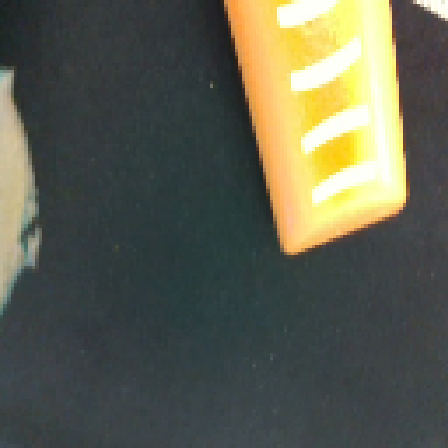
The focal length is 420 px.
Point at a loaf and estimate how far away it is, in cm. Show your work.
Pixel: (327, 110)
Endpoints: (254, 128), (401, 114)
Apparent span = √((401 - 254)² + (128 - 114)²) = 148 px
Physical span ≈ 4.5 cm
Distance from the camera = focal length × physical span / apparent span = 420 × 4.5 / 148 = 12.8 cm
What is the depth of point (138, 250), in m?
0.169
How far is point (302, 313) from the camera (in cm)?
18.1
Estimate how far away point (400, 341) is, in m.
0.185
